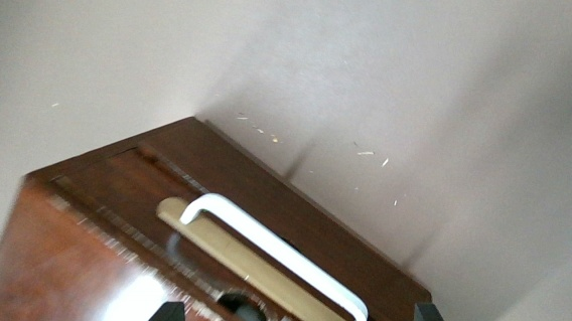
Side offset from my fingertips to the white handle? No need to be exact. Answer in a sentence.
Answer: Seen from the wrist camera, the white handle is offset from the fingertips by 0.07 metres to the left.
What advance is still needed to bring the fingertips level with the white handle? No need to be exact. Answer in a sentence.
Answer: Along where the gripper points, the separation between its tips and the white handle is 0.13 metres.
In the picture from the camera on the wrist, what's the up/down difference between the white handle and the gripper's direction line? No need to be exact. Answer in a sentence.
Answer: To bring the jaws onto the white handle vertically in the wrist view, the gripper should travel 0.02 metres up.
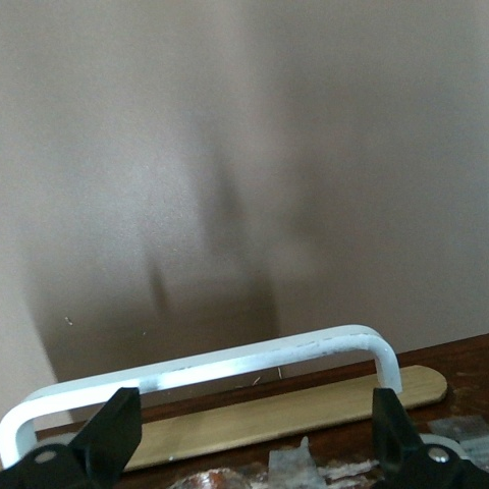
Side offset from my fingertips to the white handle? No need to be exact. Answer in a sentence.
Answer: Seen from the wrist camera, the white handle is offset from the fingertips by 0.10 metres to the left.
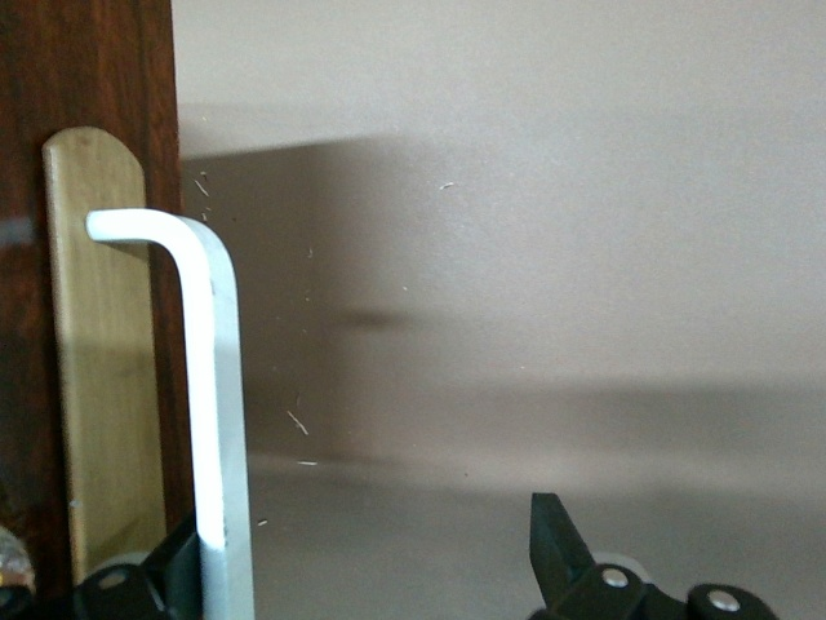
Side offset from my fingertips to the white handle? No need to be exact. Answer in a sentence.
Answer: Seen from the wrist camera, the white handle is offset from the fingertips by 0.04 metres to the left.
